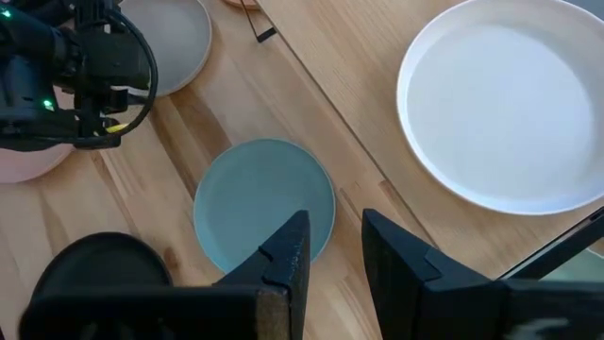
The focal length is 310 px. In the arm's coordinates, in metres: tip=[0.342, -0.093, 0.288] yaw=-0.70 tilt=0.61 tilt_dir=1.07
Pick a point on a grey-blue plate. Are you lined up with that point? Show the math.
Grey-blue plate: pixel (265, 180)
Where the gripper would land if lowered vertically: (347, 239)
Error right in the picture ≈ -0.110 m
Error up in the picture ≈ 0.079 m
Picture right, in the arm's axes = (cos(yaw), sin(yaw)) = (cos(-0.70), sin(-0.70)) = (0.765, -0.644)
Picture up, in the arm's axes = (-sin(yaw), cos(yaw)) = (0.644, 0.765)
Move = error right × picture right + error up × picture up = -0.110 × (0.765, -0.644) + 0.079 × (0.644, 0.765) = (-0.033, 0.131) m
New position = tip + move = (0.342, -0.093) + (-0.033, 0.131) = (0.309, 0.038) m
Length of the move = √((-0.033)² + 0.131²) = 0.135 m
Lined up (within 0.02 m)? 0.135 ≥ 0.02, so no
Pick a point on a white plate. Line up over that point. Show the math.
White plate: pixel (500, 91)
Where the gripper would land if lowered vertically: (347, 239)
Error right in the picture ≈ 0.134 m
Error up in the picture ≈ 0.121 m
Picture right, in the arm's axes = (cos(yaw), sin(yaw)) = (cos(-0.70), sin(-0.70)) = (0.765, -0.644)
Picture up, in the arm's axes = (-sin(yaw), cos(yaw)) = (0.644, 0.765)
Move = error right × picture right + error up × picture up = 0.134 × (0.765, -0.644) + 0.121 × (0.644, 0.765) = (0.180, 0.006) m
New position = tip + move = (0.342, -0.093) + (0.180, 0.006) = (0.522, -0.087) m
Length of the move = √(0.180² + 0.006²) = 0.180 m
Lined up already (within 0.02 m)? 0.180 ≥ 0.02, so no
